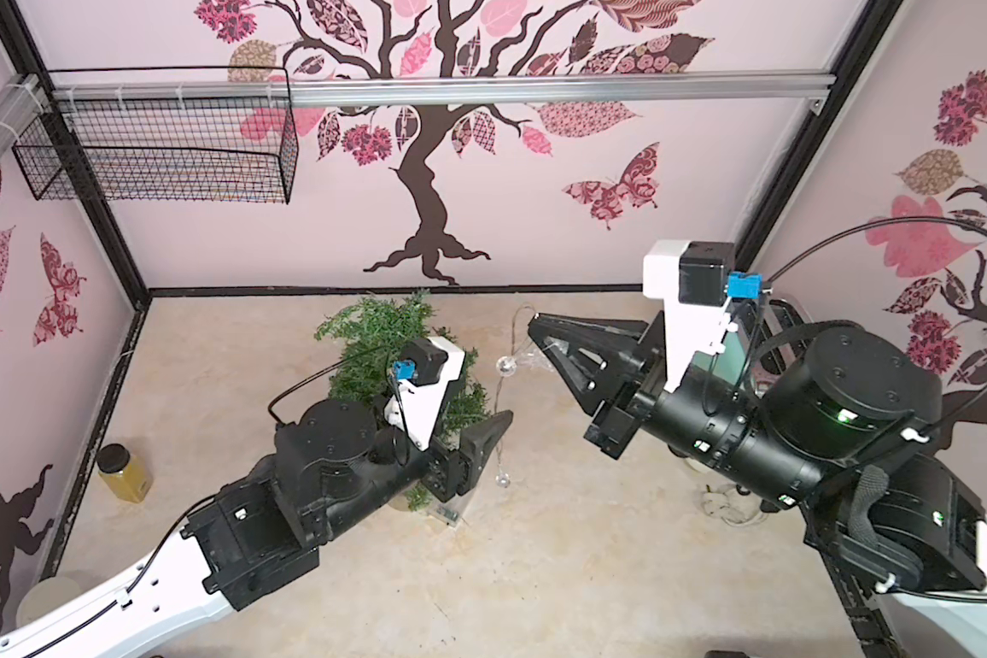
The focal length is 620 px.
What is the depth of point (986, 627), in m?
0.380
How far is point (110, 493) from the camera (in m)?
0.935
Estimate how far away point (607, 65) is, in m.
0.953
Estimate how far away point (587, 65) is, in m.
0.954
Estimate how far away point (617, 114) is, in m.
1.018
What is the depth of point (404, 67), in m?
0.942
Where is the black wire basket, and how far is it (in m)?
(157, 136), 0.971 m
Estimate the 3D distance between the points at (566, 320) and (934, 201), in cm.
68.3
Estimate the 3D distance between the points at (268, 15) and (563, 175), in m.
0.550
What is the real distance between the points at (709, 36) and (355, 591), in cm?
95.8
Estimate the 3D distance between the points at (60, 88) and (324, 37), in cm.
41.0
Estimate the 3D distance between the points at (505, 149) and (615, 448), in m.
0.769
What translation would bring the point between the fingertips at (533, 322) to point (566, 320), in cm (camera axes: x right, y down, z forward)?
2.1, -0.1, -1.6
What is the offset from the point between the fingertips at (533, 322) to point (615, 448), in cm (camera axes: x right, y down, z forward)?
4.5, 8.6, -4.8
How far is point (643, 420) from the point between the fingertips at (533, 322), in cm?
11.1
